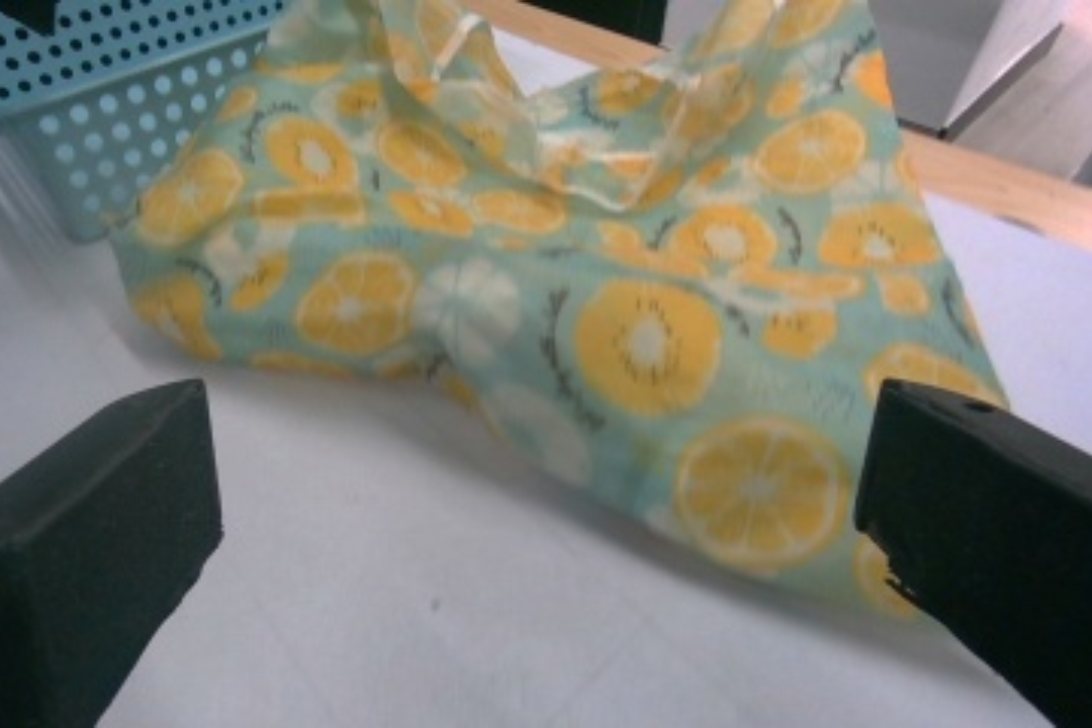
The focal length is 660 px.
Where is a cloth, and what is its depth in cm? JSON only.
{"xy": [593, 286], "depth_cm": 22.5}
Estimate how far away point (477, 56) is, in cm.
38.3
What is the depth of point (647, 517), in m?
0.219
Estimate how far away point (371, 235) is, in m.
0.254
